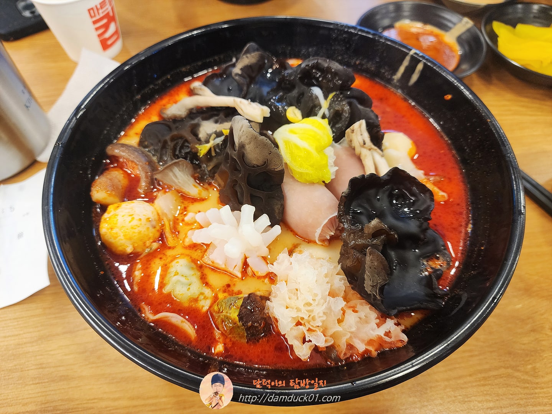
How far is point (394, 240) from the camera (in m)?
0.191
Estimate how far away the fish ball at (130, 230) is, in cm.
20.8
